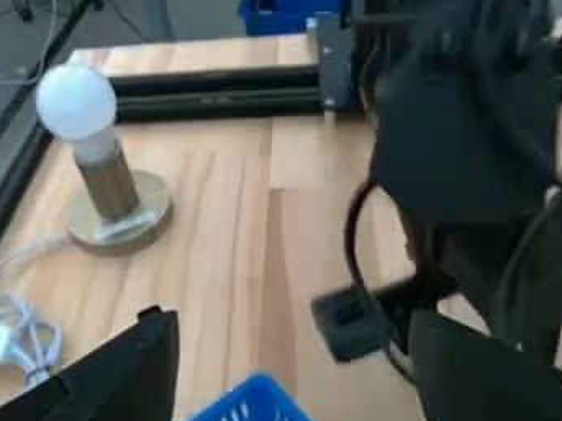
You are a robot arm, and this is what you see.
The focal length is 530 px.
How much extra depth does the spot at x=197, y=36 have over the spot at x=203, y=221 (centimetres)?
196.5 centimetres.
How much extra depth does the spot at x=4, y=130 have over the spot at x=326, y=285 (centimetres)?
171.1 centimetres.
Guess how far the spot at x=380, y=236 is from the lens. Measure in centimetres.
45.1 centimetres.
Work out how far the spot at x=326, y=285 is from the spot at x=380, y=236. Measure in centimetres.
6.9 centimetres.
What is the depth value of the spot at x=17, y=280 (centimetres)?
44.0 centimetres.
